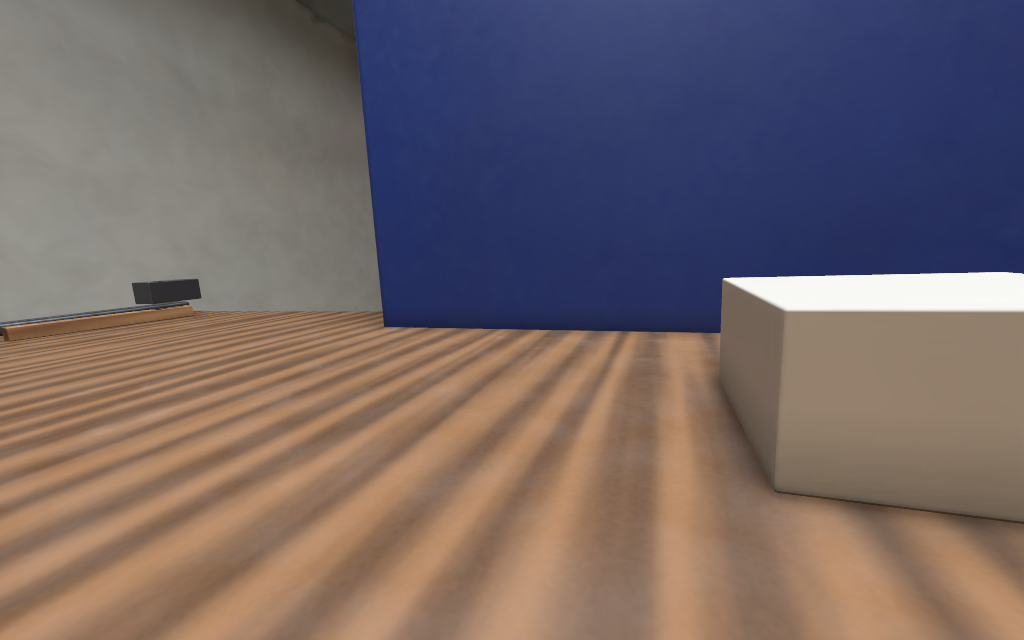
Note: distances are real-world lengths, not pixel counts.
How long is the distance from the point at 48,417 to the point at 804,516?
21.50 inches

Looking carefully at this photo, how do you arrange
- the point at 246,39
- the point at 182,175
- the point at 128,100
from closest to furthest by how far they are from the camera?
the point at 128,100, the point at 182,175, the point at 246,39

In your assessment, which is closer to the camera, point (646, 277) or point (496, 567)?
point (496, 567)

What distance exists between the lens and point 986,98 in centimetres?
43.1

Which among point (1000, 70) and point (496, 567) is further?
point (1000, 70)

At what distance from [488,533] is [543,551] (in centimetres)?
2.6

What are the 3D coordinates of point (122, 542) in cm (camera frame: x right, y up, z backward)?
(-17.4, -9.9, -18.4)

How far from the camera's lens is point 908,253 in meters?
0.473

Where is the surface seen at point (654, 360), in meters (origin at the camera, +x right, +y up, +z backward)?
(0.151, -0.043, -0.435)

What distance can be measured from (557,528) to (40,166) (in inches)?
180.71

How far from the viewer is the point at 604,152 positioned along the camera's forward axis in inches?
22.01

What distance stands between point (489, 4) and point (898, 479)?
0.675 m

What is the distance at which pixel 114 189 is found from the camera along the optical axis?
339.0 cm

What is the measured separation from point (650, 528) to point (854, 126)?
0.539 meters

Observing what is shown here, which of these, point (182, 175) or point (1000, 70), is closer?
point (1000, 70)

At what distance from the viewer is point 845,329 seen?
177mm

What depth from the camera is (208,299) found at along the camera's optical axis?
4115mm

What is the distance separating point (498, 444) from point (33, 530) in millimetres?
229

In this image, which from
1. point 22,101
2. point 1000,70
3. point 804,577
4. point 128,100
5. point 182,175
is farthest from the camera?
point 182,175

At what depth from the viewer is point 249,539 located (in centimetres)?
18.2

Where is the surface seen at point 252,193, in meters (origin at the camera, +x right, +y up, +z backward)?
(-2.871, 1.399, -4.555)

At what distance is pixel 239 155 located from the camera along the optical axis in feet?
14.461

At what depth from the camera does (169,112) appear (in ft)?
12.363
